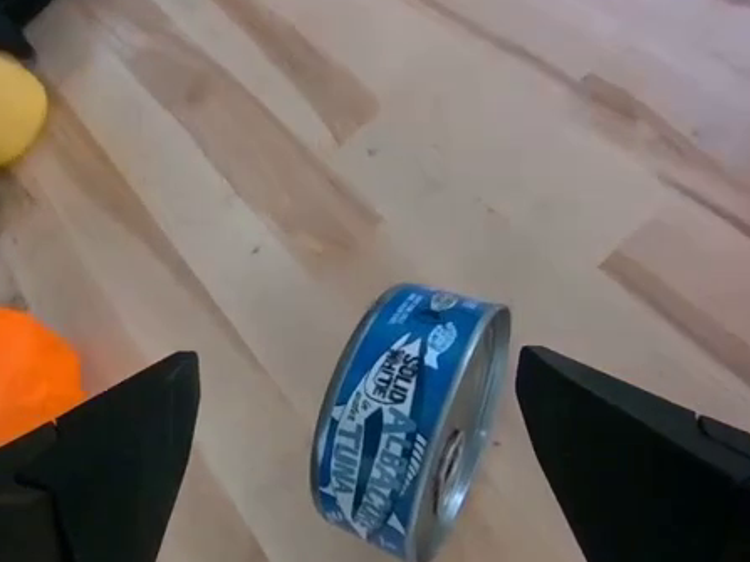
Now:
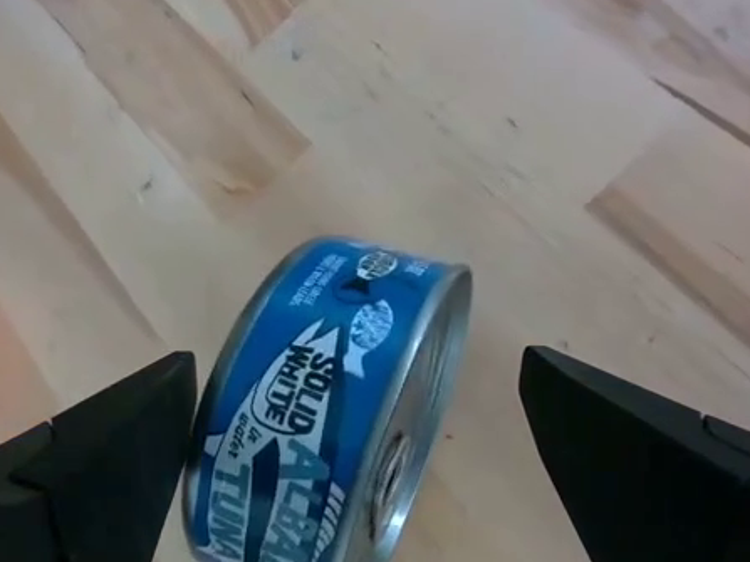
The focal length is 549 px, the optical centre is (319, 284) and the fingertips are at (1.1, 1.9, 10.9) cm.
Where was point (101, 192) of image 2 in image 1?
[217, 255]
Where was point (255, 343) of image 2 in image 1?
[366, 346]
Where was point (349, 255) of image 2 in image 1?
[424, 294]
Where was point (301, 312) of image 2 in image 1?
[395, 328]
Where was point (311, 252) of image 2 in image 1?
[398, 293]
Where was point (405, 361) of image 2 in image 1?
[465, 359]
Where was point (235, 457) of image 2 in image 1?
[353, 419]
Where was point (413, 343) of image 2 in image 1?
[469, 350]
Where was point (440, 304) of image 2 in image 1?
[487, 327]
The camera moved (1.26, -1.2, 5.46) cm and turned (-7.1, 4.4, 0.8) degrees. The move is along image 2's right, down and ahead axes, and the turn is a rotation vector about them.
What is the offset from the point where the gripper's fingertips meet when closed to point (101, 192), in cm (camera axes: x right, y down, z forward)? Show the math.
In image 1: (217, 255)
Lens distortion: small
Without the rotation = (217, 255) rotated by (7.1, -4.4, -0.8) degrees = (170, 187)
Parallax in x = 170 - 101 = 69 px
Pixels from centre = 170 - 319 = -149 px
Depth = (focal length × move right - pixels from centre × move ahead) / parallax = (549 × 1.26 - (-149) × 5.46) / 69 = (691.74 - (-813.54)) / 69 = 1505.28 / 69 = 21.8 cm
Right of the camera = (x - centre x) × depth / focal length = (101 - 319) × 21.8 / 549 = -8.7 cm
Down from the camera = (y - centre y) × depth / focal length = (192 - 284) × 21.8 / 549 = -3.7 cm
Offset = (right, down, depth) - fingertips = (-8.7, -3.7, 21.8) - (1.1, 1.9, 10.9) = (-9.8, -5.6, 10.9) cm
Between the fingers? no
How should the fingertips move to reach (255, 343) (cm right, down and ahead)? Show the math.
In image 1: (366, 346)
Lens distortion: small
Without the rotation = (366, 346) rotated by (7.1, -4.4, -0.8) degrees = (324, 277)
Parallax in x = 324 - 255 = 69 px
Pixels from centre = 324 - 319 = 5 px
Depth = (focal length × move right - pixels from centre × move ahead) / parallax = (549 × 1.26 - 5 × 5.46) / 69 = (691.74 - 27.3) / 69 = 664.44 / 69 = 9.6 cm
Right of the camera = (x - centre x) × depth / focal length = (255 - 319) × 9.6 / 549 = -1.1 cm
Down from the camera = (y - centre y) × depth / focal length = (343 - 284) × 9.6 / 549 = 1.0 cm
Offset = (right, down, depth) - fingertips = (-1.1, 1.0, 9.6) - (1.1, 1.9, 10.9) = (-2.2, -0.9, -1.3) cm
Between the fingers? maybe
